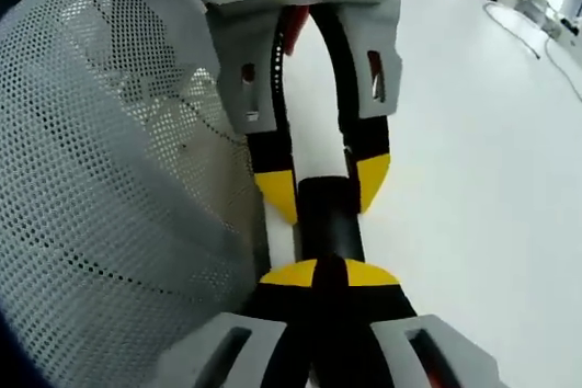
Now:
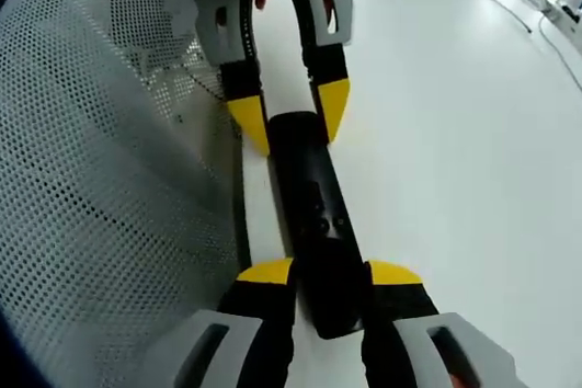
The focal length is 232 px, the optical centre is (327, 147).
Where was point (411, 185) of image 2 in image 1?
[441, 244]
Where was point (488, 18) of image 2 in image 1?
[495, 43]
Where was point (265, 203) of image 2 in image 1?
hidden
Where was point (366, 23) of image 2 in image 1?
hidden
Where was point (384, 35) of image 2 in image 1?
[403, 75]
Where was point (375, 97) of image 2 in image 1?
[402, 149]
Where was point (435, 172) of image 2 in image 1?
[463, 227]
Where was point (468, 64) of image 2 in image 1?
[486, 102]
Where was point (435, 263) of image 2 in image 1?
[463, 315]
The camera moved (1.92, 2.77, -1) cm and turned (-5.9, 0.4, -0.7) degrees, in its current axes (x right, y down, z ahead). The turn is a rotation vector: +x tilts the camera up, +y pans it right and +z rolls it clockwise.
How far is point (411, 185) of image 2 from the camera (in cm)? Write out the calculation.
In image 1: (441, 244)
Lens distortion: too large to triangulate
Depth by eye ≈ 15.9 cm
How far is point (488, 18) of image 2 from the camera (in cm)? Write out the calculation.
In image 1: (495, 43)
Lens distortion: too large to triangulate
Depth by eye ≈ 33.9 cm
